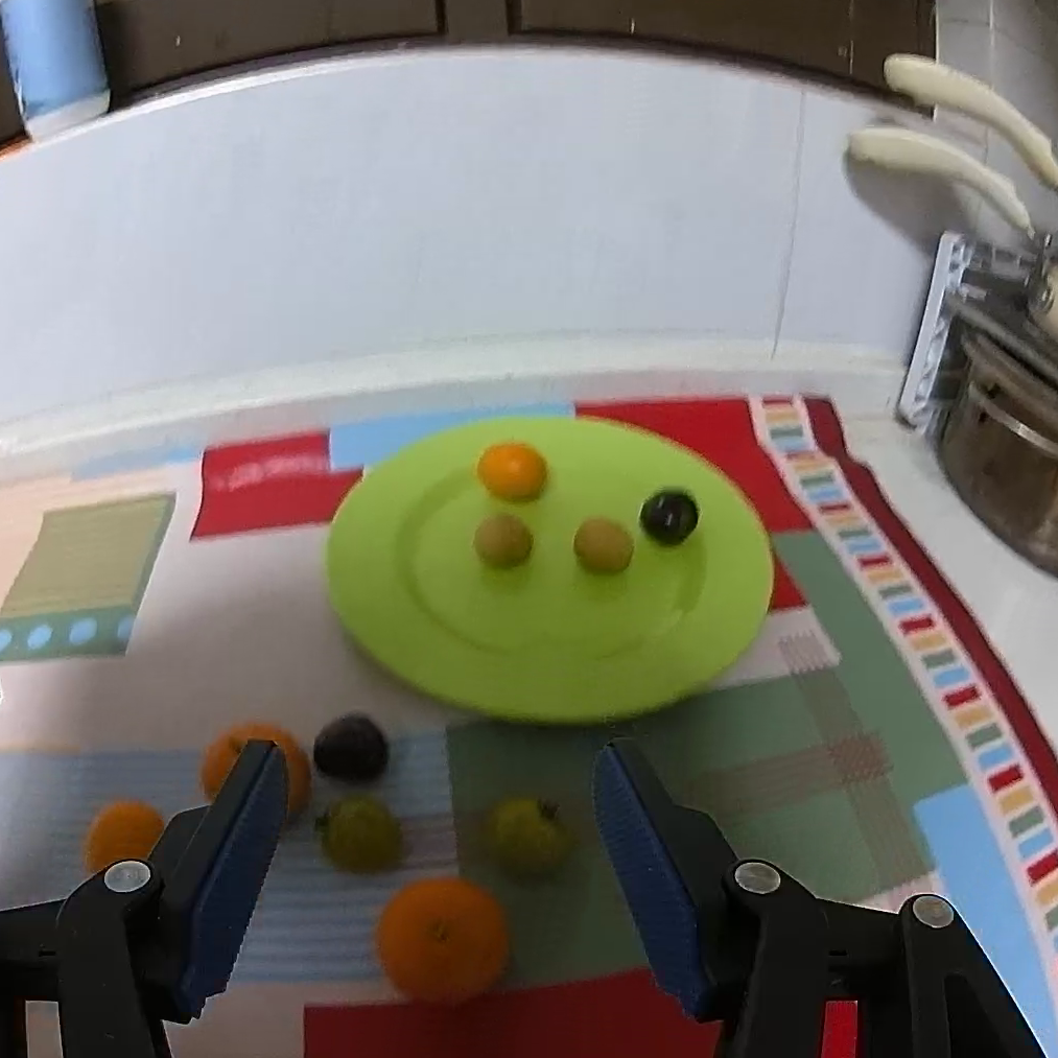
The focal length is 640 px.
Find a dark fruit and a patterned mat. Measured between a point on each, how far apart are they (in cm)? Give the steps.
Dark fruit: pixel (351, 748), depth ≈ 22.8 cm
Patterned mat: pixel (829, 758), depth ≈ 22.4 cm
Offset in the image plane ≈ 19.4 cm
Depth offset = 22.8 − 22.4 = 0.4 cm
Distance = √(offset in the image plane² + depth offset²) = √(19.4² + 0.4²) = 19.4 cm
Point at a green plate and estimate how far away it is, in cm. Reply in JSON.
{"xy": [704, 612], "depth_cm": 27.1}
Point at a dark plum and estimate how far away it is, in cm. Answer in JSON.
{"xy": [669, 516], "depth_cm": 30.4}
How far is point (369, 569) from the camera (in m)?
0.305
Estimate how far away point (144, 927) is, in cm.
6.6
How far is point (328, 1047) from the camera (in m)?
0.164
